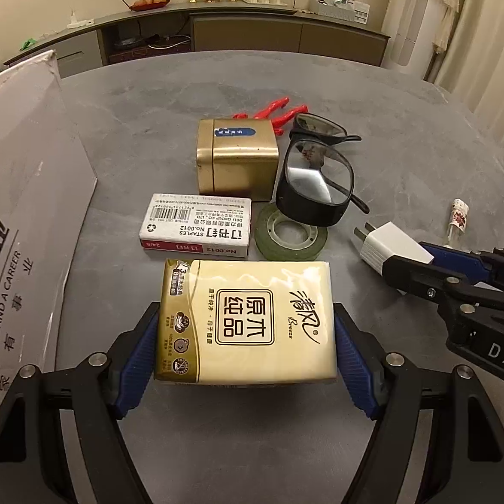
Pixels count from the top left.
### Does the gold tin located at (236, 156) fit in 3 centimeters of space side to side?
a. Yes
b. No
b.

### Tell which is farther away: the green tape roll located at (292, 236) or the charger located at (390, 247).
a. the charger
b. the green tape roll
b.

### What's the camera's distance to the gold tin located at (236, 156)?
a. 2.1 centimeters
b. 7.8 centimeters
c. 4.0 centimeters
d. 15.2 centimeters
d.

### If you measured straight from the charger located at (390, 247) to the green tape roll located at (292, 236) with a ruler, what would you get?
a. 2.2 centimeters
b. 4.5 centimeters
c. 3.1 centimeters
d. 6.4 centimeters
d.

